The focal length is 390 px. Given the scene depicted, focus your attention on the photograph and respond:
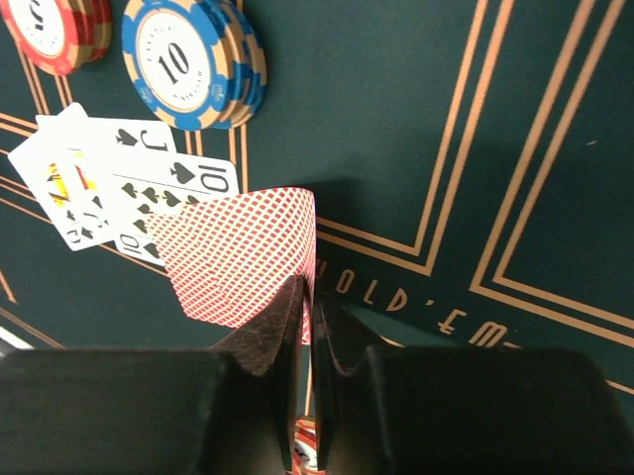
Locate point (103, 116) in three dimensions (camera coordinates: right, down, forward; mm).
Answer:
(-89, -51, 163)

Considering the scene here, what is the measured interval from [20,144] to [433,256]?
217 mm

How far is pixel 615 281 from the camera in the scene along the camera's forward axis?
0.10 meters

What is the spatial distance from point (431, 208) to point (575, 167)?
0.122ft

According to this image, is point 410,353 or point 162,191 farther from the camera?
point 162,191

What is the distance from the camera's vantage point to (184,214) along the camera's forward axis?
168 mm

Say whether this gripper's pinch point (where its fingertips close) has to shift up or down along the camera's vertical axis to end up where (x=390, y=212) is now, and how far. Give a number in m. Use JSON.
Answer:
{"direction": "up", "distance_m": 0.026}

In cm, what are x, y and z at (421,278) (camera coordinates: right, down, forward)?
(3.5, 1.4, 13.0)

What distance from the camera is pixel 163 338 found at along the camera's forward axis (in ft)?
0.78

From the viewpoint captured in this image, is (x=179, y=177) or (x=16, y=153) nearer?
(x=179, y=177)

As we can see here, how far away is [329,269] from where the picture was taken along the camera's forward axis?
14.7 centimetres

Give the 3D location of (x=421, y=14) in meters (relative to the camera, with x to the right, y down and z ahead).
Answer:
(0.026, -0.053, 0.093)

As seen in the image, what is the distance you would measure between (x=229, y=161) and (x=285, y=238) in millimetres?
35

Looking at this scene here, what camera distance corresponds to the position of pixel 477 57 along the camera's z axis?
0.09 metres

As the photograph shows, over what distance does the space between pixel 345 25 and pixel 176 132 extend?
3.07 inches

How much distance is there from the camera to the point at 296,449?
0.704 ft

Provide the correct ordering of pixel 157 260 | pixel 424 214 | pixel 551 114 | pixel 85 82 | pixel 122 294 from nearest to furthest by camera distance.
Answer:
pixel 551 114
pixel 424 214
pixel 85 82
pixel 157 260
pixel 122 294

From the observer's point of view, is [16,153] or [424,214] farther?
[16,153]

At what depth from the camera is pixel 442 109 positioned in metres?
0.10

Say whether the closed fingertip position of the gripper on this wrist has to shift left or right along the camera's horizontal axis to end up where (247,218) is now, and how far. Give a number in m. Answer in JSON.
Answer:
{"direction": "left", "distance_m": 0.023}

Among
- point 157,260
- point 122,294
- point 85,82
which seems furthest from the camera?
point 122,294

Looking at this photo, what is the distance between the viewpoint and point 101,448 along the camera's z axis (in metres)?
0.03

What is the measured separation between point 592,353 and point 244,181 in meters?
0.13

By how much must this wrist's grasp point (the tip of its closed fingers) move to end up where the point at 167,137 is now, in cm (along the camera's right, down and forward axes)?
(-5.4, -5.7, 0.2)

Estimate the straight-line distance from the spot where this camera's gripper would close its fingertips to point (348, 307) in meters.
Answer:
0.02

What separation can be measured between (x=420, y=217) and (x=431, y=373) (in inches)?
3.58

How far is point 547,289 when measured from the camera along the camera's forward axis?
111mm
